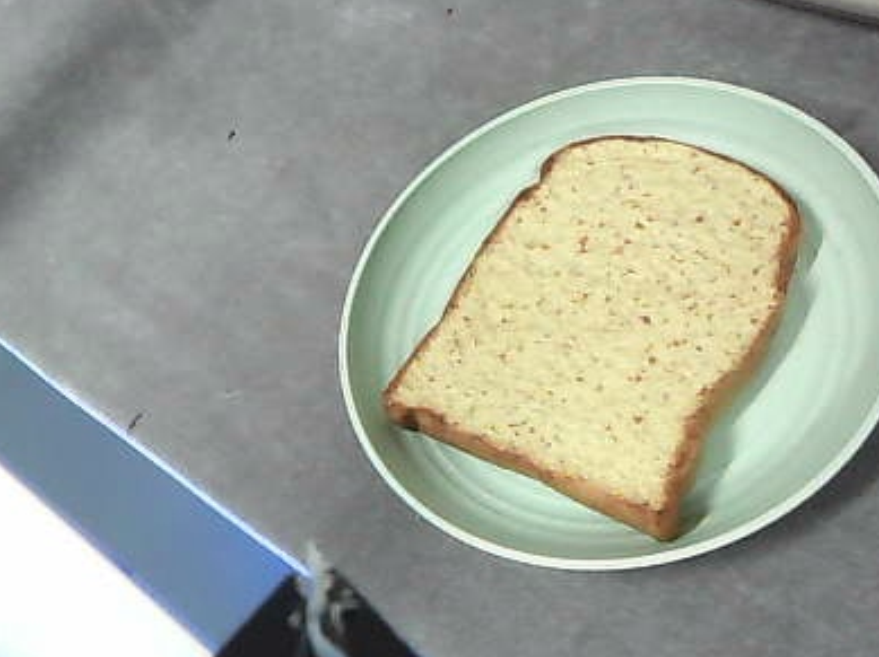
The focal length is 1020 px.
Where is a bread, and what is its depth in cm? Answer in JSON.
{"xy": [606, 317], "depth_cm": 36.6}
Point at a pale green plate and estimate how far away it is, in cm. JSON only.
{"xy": [819, 396], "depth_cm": 34.7}
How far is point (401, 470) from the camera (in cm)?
37.7
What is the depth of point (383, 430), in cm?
38.7
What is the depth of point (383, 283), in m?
0.426
